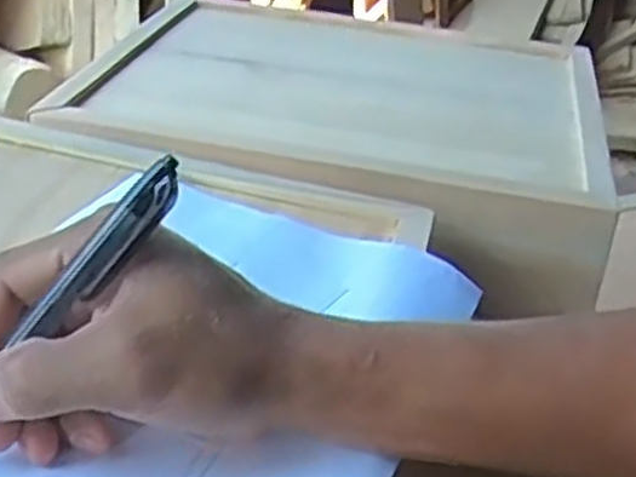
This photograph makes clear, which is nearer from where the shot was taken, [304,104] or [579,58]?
[304,104]

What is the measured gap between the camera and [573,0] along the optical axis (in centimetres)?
207.6

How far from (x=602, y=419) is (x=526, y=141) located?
31.6 centimetres

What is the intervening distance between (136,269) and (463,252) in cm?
28.3

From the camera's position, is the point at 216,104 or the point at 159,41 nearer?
the point at 216,104

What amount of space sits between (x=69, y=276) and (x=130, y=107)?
11.94 inches

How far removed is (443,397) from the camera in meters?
0.326

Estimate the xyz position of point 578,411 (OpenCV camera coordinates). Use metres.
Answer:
(0.090, 0.060, 0.326)

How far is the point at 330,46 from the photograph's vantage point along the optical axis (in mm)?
742

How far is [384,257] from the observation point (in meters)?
0.473

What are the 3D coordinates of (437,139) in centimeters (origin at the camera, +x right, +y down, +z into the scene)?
(7.7, -6.3, 60.4)

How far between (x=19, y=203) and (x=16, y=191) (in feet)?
0.047

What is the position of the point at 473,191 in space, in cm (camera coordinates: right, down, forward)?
(8.9, -2.7, 53.8)

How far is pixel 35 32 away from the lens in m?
1.936

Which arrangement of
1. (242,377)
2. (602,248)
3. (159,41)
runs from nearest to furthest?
(242,377) < (602,248) < (159,41)

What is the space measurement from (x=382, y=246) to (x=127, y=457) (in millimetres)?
191

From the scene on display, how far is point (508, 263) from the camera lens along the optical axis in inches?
21.72

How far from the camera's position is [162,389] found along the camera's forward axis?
0.981 feet

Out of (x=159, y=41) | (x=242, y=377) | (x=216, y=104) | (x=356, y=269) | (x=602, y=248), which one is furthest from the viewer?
(x=159, y=41)

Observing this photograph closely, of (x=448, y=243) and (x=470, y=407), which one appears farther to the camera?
(x=448, y=243)

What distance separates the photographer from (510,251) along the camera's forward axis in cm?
54.7

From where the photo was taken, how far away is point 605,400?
326mm

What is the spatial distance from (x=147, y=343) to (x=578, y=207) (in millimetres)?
304
